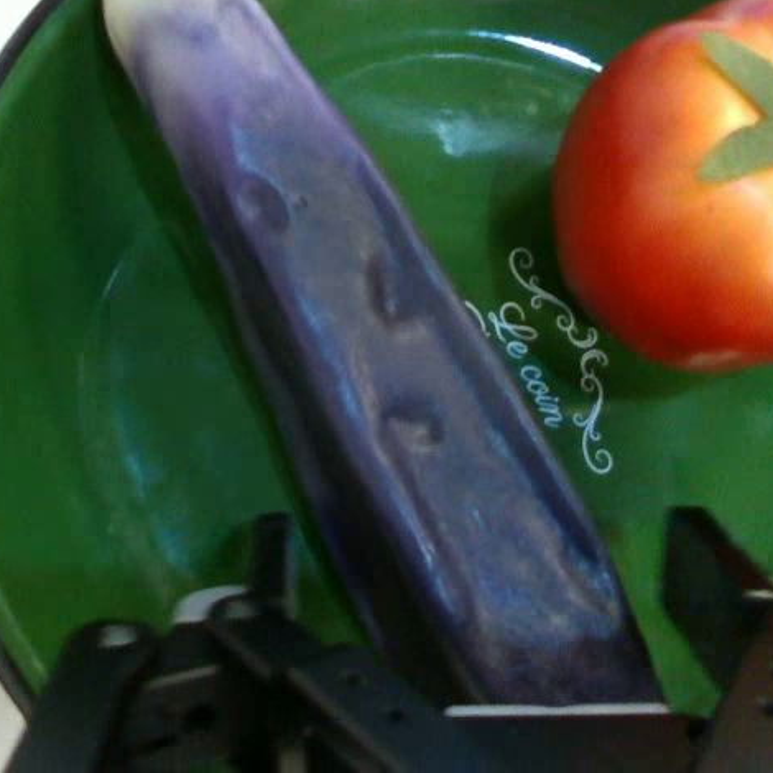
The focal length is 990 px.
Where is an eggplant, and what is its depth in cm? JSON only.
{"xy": [393, 362], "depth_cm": 18.3}
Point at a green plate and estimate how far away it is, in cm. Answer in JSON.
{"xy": [99, 397], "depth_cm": 21.0}
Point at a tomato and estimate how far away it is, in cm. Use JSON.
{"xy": [689, 181], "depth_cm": 17.4}
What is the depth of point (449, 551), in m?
0.177
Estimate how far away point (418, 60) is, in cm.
23.4
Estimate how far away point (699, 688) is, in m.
0.214
